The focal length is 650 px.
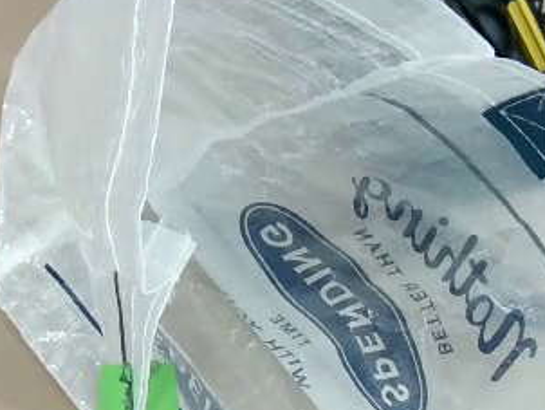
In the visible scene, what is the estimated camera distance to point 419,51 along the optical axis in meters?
0.190

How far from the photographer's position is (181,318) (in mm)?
379

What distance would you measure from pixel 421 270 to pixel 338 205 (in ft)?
0.148

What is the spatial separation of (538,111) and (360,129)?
0.217 ft

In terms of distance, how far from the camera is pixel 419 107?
8.30 inches

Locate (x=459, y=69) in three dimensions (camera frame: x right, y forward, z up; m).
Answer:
(0.056, 0.189, 0.040)

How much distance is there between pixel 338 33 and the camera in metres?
0.195

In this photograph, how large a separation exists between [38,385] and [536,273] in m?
0.266

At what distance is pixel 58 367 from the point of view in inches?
13.42

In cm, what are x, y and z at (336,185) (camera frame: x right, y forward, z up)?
(2.6, 25.9, 0.8)

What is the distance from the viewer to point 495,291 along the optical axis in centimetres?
26.4

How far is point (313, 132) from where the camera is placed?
0.239 metres

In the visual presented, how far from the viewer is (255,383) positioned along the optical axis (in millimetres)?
396

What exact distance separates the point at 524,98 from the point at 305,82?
0.072 m

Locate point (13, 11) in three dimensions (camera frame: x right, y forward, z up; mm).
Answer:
(-145, 345, 113)

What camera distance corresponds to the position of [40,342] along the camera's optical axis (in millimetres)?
337
